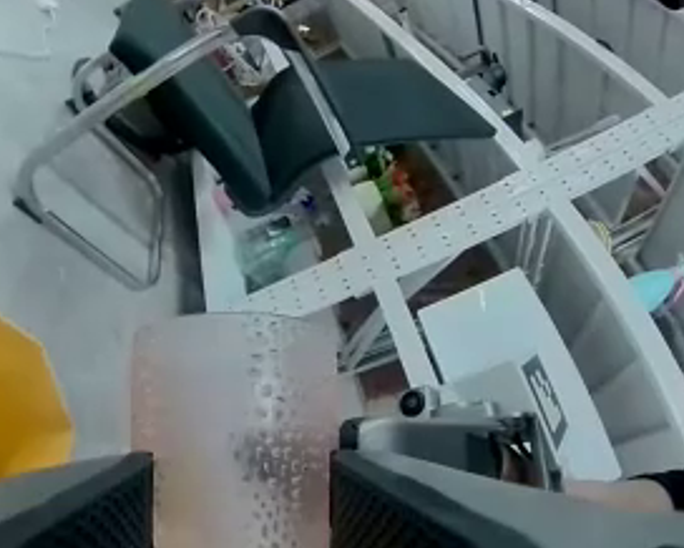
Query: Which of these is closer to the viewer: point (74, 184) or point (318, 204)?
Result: point (74, 184)
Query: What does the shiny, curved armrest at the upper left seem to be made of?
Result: It seems to be made of polished metal.
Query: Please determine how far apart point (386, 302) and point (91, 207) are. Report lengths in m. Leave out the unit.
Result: 0.809
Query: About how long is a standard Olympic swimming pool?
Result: A standard Olympic swimming pool is 50 metres long.
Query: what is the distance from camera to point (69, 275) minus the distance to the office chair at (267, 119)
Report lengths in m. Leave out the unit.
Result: -0.349
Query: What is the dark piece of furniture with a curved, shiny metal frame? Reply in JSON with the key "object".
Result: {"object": "chair"}
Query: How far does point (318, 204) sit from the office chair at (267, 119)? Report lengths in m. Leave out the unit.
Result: 0.352
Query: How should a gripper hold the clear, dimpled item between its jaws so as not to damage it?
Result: Gently, without squeezing hard
